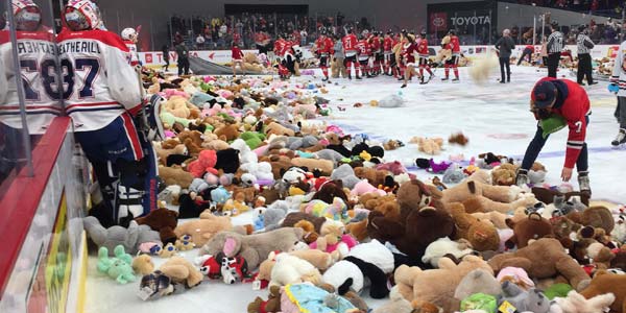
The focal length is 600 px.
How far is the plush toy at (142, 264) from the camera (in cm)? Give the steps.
Edge pixels: (131, 264), (154, 264)
Actual span ≈ 12.4 cm
Span in the image = 154 - 131 = 23 px
Distance from the camera = focal length × actual span / span in the image = 600 × 12.4 / 23 = 323.5 cm
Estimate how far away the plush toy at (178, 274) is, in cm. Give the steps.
Edge pixels: (166, 259), (198, 285)
Actual span ≈ 20.7 cm
Span in the image = √((198 - 166)² + (285 - 259)²) = 41 px
Distance from the camera = focal length × actual span / span in the image = 600 × 20.7 / 41 = 302.9 cm
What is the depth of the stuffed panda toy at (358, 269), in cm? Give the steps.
Edge pixels: (324, 272), (392, 272)
Actual span ≈ 33.8 cm
Span in the image = 392 - 324 = 68 px
Distance from the camera = focal length × actual span / span in the image = 600 × 33.8 / 68 = 298.2 cm
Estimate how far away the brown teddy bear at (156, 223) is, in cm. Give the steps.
Edge pixels: (135, 219), (178, 219)
Actual span ≈ 26.9 cm
Span in the image = 178 - 135 = 43 px
Distance from the camera = focal length × actual span / span in the image = 600 × 26.9 / 43 = 375.3 cm
